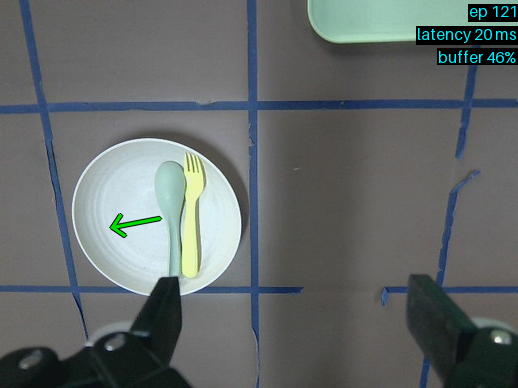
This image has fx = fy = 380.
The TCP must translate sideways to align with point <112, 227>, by 0.207 meters to the left.
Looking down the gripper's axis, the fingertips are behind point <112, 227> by 0.296 meters.
